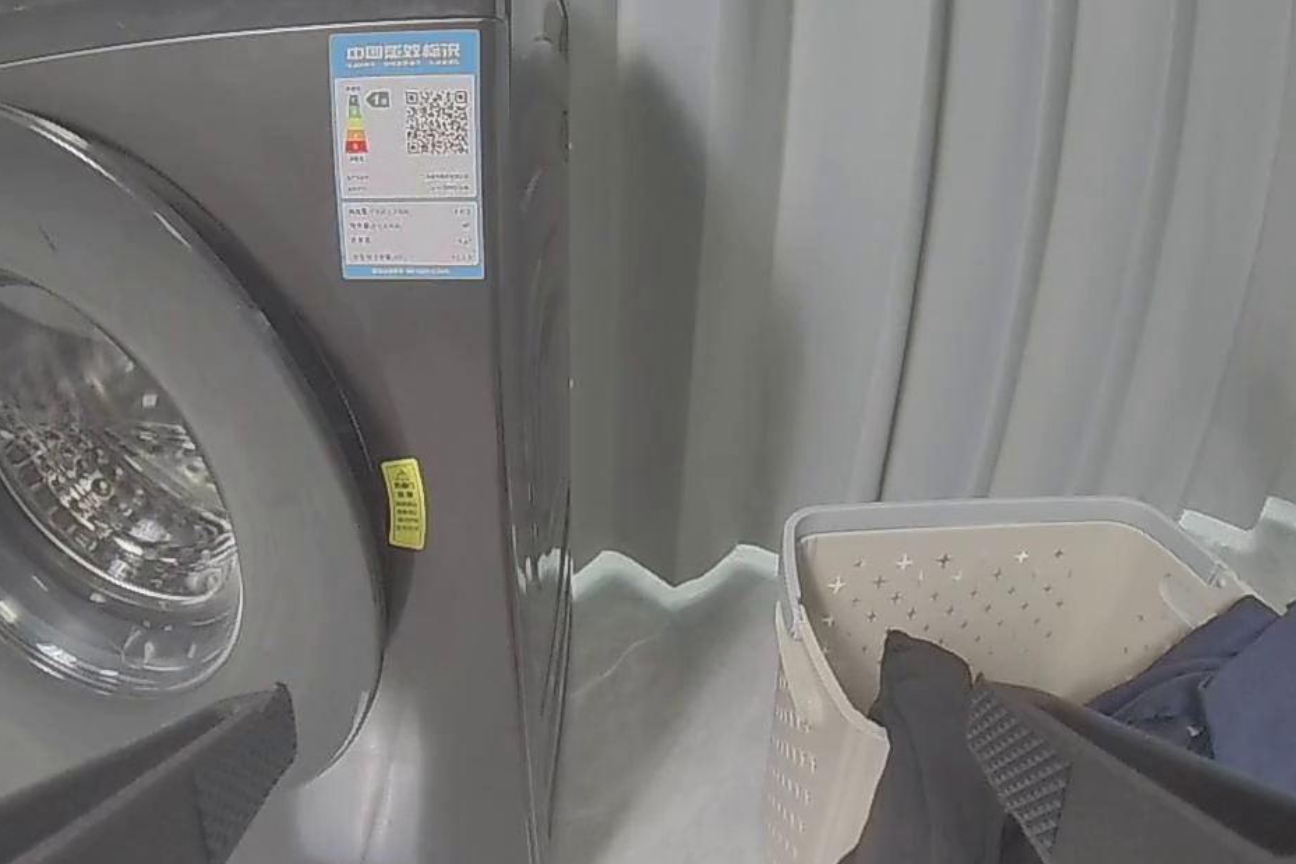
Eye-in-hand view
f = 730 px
Question: If you measured the label located at (x=405, y=158) with a tape, what would you get along its longest side? (Use "can't see it" if it's out of view.)
Answer: 10.9 cm

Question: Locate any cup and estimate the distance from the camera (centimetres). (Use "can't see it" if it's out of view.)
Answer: can't see it

